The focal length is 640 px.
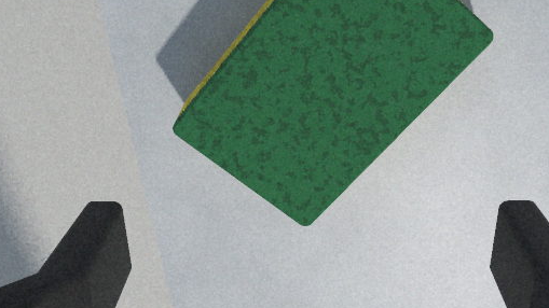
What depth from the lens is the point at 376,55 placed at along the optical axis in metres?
0.23

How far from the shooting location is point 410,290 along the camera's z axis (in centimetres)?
31.6

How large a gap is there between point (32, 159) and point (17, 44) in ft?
0.17

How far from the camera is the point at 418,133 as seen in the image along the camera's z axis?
0.917 feet

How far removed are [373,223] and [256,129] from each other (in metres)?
0.09

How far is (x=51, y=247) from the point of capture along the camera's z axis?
1.037 feet

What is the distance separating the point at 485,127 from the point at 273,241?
11.2 cm

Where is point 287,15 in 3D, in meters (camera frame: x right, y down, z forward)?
(0.005, -0.050, 0.231)

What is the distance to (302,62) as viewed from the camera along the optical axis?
0.24 meters

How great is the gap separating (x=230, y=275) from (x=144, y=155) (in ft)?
0.24

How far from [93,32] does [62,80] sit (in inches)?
1.06

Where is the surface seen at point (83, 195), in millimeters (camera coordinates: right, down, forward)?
(-89, 19, 303)

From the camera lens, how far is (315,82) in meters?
0.24

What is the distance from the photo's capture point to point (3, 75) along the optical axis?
279 millimetres

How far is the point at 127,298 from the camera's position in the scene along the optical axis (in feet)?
1.07

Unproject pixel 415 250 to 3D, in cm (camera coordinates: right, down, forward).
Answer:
(6.8, 4.7, 30.5)

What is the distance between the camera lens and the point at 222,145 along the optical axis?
0.25 meters

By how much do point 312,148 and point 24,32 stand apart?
0.13 m
